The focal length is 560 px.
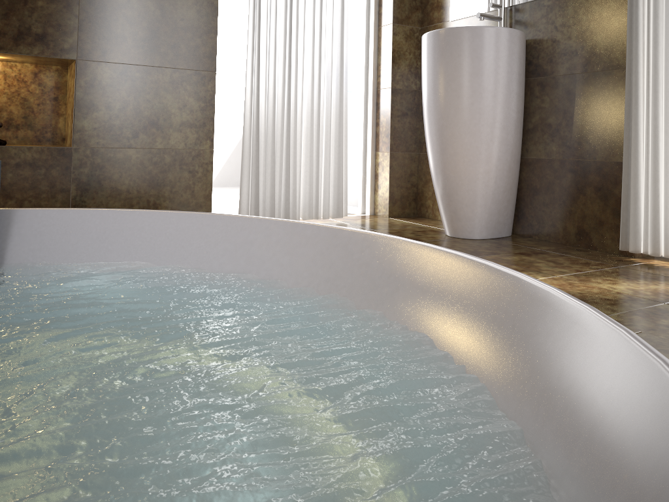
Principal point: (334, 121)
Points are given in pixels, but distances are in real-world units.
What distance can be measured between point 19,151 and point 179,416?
1.87m

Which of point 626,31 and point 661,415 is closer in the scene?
point 661,415

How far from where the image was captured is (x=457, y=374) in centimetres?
78

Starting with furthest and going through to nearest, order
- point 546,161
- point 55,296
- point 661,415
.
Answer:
1. point 546,161
2. point 55,296
3. point 661,415

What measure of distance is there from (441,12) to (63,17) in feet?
6.14

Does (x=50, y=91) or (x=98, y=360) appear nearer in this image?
(x=98, y=360)

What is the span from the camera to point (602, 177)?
7.31 ft

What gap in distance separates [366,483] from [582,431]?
0.21 meters

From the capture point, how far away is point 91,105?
7.62 feet

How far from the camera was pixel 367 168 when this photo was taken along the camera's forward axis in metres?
3.23

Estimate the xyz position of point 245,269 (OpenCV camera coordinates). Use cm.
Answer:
(-21, 35, 133)

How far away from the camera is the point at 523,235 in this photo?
8.35 ft

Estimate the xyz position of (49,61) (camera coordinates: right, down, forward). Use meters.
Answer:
(-1.20, -0.25, 2.38)

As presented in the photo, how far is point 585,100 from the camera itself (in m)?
2.31

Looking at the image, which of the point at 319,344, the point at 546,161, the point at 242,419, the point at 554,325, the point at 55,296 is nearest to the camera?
the point at 242,419

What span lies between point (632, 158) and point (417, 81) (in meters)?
1.35

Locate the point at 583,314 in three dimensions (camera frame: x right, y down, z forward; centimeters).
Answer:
(29, 23, 67)

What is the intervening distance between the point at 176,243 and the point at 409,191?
6.31 feet

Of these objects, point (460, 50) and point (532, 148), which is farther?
point (532, 148)

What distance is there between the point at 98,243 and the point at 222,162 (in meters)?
3.77

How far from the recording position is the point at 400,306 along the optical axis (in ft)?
3.36

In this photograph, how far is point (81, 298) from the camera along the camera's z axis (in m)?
1.09

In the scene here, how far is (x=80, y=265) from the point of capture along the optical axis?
1352 millimetres
